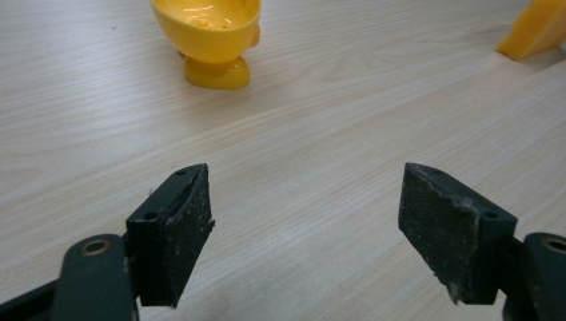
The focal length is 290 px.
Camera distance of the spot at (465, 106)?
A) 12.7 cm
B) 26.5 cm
B
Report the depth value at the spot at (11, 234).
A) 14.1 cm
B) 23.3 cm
A
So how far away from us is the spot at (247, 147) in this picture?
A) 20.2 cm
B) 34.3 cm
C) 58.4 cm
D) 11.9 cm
A
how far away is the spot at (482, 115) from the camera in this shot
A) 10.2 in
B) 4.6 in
A
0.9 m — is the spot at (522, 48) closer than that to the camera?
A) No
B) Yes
B
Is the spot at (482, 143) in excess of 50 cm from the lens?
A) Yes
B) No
B
